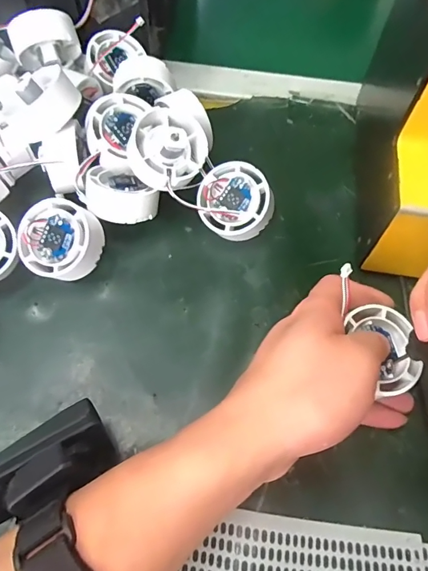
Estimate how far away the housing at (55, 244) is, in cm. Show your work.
Edges: (17, 239), (105, 239)
Real size ~ 6.2 cm
Apparent size = 105 - 17 = 88 px
Focal length ~ 430 px
Depth = focal length * real size / apparent size = 430 * 6.2 / 88 = 30.3 cm
